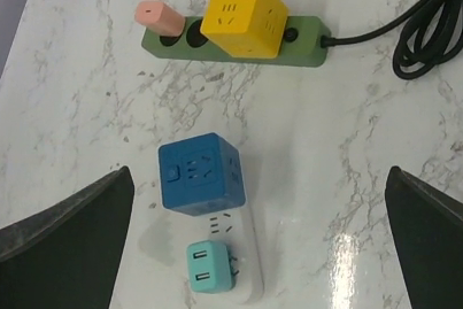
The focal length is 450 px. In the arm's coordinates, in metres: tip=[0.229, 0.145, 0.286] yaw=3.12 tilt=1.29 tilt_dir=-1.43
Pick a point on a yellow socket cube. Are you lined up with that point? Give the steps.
Yellow socket cube: pixel (246, 14)
Going straight down, the gripper lands at: (424, 248)
Gap right in the image ≈ -0.115 m
Gap up in the image ≈ 0.211 m
Image right, in the arm's axes = (cos(yaw), sin(yaw)) = (cos(3.12), sin(3.12)) = (-1.000, 0.022)
Image up, in the arm's axes = (-sin(yaw), cos(yaw)) = (-0.022, -1.000)
Move = gap right × image right + gap up × image up = -0.115 × (-1.000, 0.022) + 0.211 × (-0.022, -1.000) = (0.110, -0.214) m
Target = tip + move = (0.229, 0.145) + (0.110, -0.214) = (0.339, -0.069) m
Distance to move = √(0.110² + (-0.214)²) = 0.241 m
Lined up (within 0.02 m)? 0.241 ≥ 0.02, so no
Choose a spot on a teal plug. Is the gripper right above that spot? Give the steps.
Teal plug: pixel (208, 257)
Going straight down, the gripper lands at: (424, 248)
Gap right in the image ≈ -0.163 m
Gap up in the image ≈ -0.006 m
Image right, in the arm's axes = (cos(yaw), sin(yaw)) = (cos(3.12), sin(3.12)) = (-1.000, 0.022)
Image up, in the arm's axes = (-sin(yaw), cos(yaw)) = (-0.022, -1.000)
Move = gap right × image right + gap up × image up = -0.163 × (-1.000, 0.022) + (-0.006) × (-0.022, -1.000) = (0.163, 0.002) m
Target = tip + move = (0.229, 0.145) + (0.163, 0.002) = (0.392, 0.147) m
Distance to move = √(0.163² + 0.002²) = 0.163 m
Lined up (within 0.02 m)? 0.163 ≥ 0.02, so no
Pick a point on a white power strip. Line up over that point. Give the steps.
White power strip: pixel (231, 226)
Going straight down, the gripper lands at: (424, 248)
Gap right in the image ≈ -0.171 m
Gap up in the image ≈ 0.026 m
Image right, in the arm's axes = (cos(yaw), sin(yaw)) = (cos(3.12), sin(3.12)) = (-1.000, 0.022)
Image up, in the arm's axes = (-sin(yaw), cos(yaw)) = (-0.022, -1.000)
Move = gap right × image right + gap up × image up = -0.171 × (-1.000, 0.022) + 0.026 × (-0.022, -1.000) = (0.170, -0.030) m
Target = tip + move = (0.229, 0.145) + (0.170, -0.030) = (0.399, 0.115) m
Distance to move = √(0.170² + (-0.030)²) = 0.173 m
Already lined up (within 0.02 m)? 0.173 ≥ 0.02, so no
